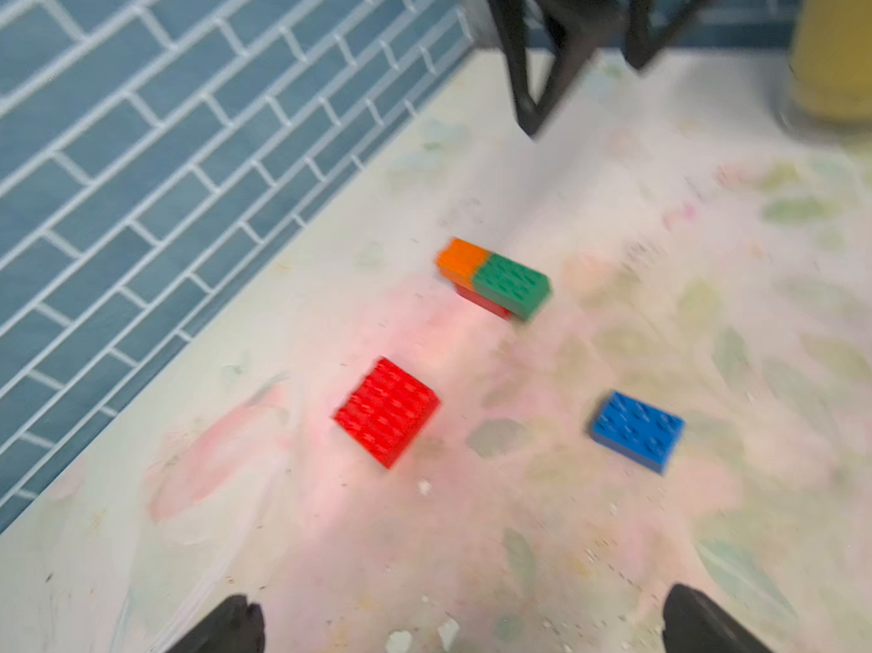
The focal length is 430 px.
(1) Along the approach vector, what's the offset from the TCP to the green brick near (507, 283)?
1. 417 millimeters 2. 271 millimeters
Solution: 2
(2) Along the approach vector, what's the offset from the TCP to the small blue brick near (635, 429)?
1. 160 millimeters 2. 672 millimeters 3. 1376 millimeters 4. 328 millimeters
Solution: 1
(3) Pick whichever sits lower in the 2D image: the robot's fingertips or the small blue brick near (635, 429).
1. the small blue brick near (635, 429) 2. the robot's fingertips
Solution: 2
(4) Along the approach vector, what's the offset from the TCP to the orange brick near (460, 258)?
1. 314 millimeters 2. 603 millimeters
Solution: 1
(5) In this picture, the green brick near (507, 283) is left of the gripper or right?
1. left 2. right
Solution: 2
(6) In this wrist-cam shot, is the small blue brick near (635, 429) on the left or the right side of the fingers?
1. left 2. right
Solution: 2
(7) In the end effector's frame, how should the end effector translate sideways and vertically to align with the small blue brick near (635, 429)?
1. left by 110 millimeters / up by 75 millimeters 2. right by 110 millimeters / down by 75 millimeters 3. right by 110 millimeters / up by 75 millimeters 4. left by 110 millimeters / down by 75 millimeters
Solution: 2
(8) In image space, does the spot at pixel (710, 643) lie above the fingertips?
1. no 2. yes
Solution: 1
